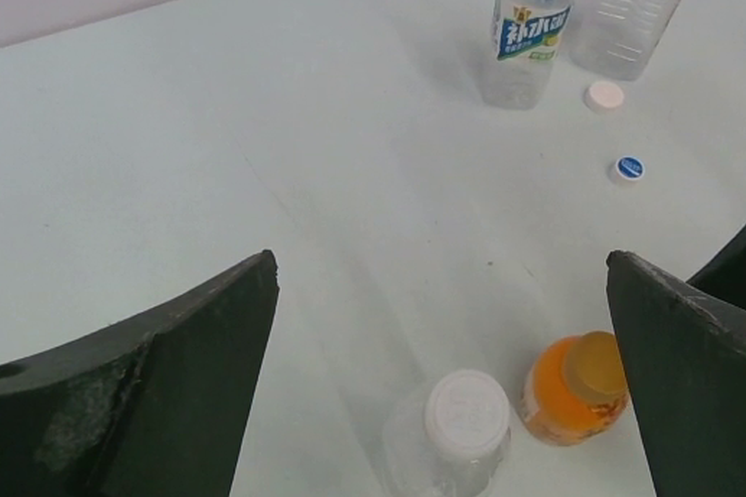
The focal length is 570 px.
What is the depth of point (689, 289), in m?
0.11
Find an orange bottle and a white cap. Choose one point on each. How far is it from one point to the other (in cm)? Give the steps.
Orange bottle: pixel (576, 393), depth ≈ 34.9 cm
White cap: pixel (466, 413), depth ≈ 25.6 cm
Offset across the image ≈ 7.5 cm
Depth offset = 34.9 − 25.6 = 9.3 cm
Distance = √(offset across the image² + depth offset²) = √(7.5² + 9.3²) = 11.9 cm
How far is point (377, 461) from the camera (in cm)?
40.7
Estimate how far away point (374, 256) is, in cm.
49.5
